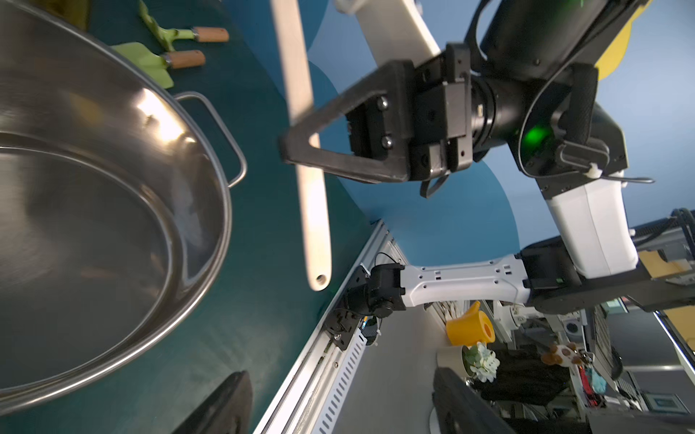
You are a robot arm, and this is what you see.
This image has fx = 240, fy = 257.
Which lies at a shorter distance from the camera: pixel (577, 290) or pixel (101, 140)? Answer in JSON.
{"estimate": "pixel (101, 140)"}
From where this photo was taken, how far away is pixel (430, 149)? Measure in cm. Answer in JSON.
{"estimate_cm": 15.0}
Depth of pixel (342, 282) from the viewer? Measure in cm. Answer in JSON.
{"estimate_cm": 54.6}
